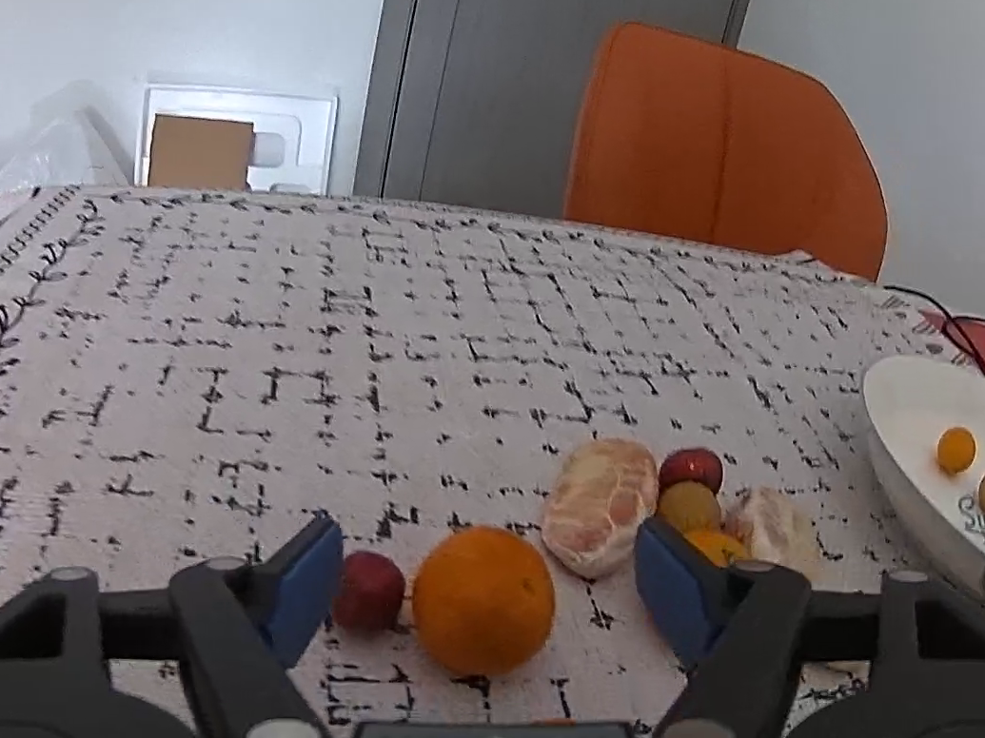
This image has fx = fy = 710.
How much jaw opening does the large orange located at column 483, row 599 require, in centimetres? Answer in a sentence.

I'd estimate 3.9 centimetres.

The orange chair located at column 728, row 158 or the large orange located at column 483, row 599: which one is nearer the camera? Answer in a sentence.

Pretty sure it's the large orange.

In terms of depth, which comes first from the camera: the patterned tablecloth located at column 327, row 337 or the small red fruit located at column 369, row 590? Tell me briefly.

The small red fruit, it seems.

